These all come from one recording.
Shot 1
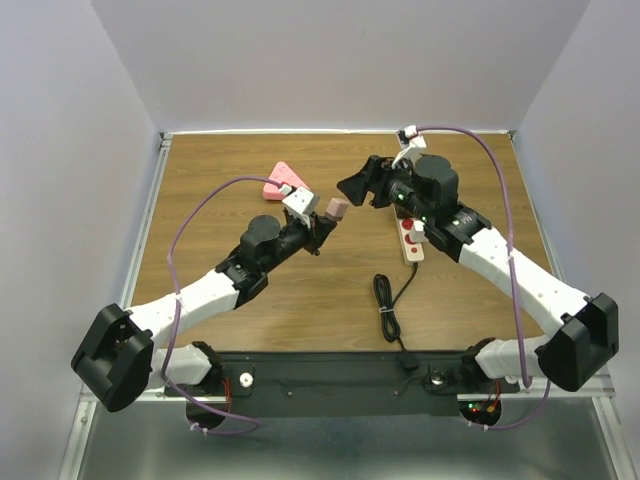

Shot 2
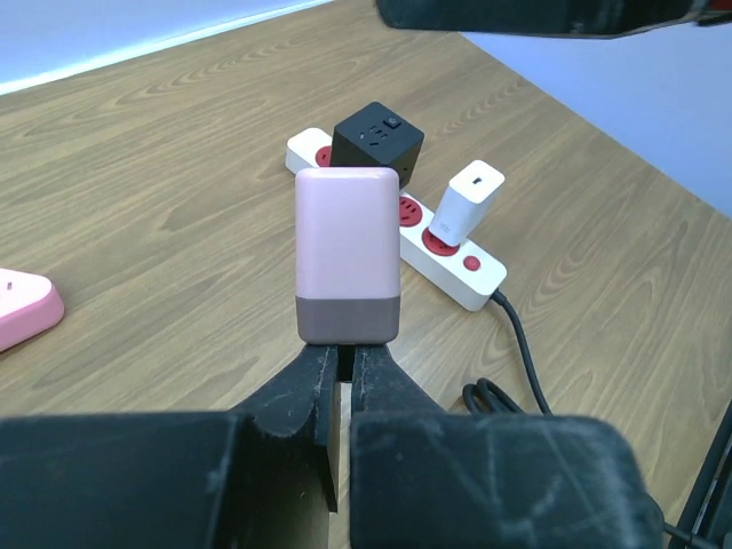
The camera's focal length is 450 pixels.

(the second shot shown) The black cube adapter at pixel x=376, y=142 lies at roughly 14.6 in from the camera.
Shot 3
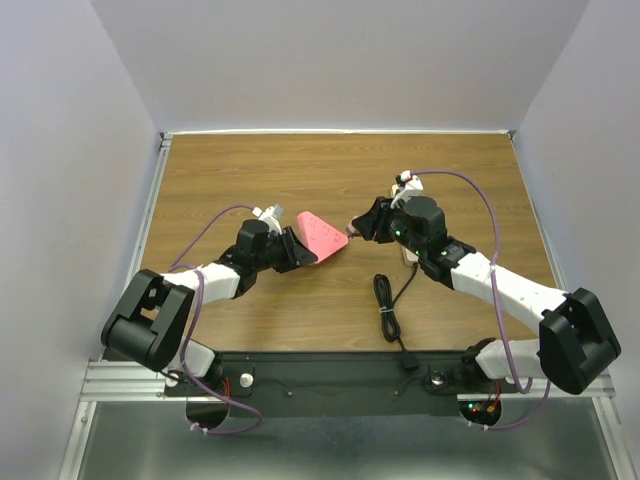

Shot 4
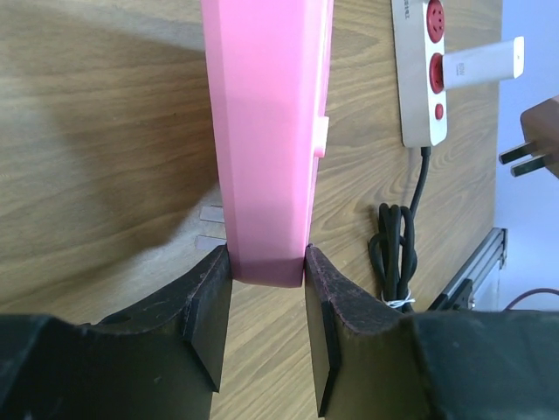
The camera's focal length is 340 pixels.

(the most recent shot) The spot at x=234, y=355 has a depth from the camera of 8.3 in.
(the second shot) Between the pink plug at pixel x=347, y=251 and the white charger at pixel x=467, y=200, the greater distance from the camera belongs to the white charger.
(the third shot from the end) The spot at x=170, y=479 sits 1.2 in from the camera.
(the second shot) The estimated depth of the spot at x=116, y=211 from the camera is 15.6 in.
